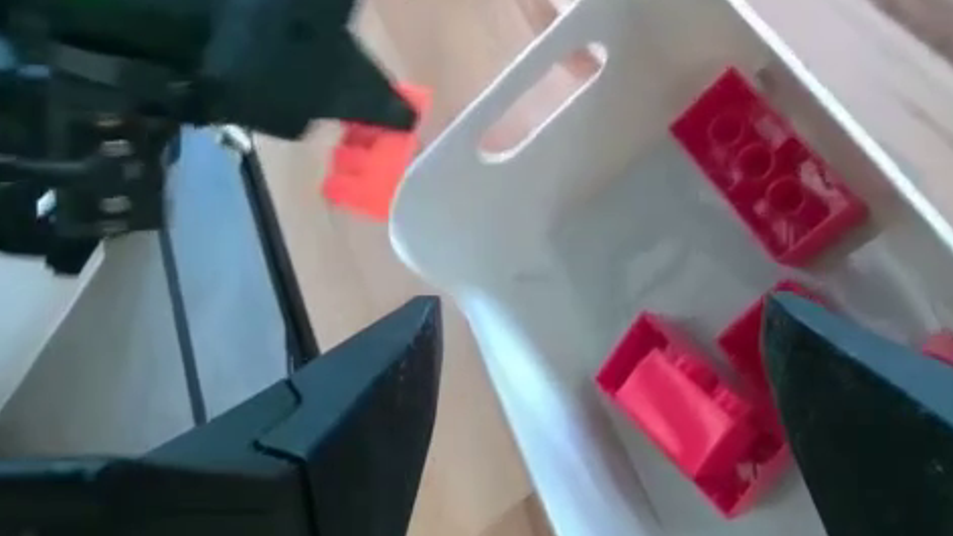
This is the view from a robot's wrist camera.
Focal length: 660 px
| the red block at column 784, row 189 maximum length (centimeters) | 6.7 |
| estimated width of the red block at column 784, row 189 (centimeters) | 3.1 |
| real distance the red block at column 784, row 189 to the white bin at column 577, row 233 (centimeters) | 9.6 |
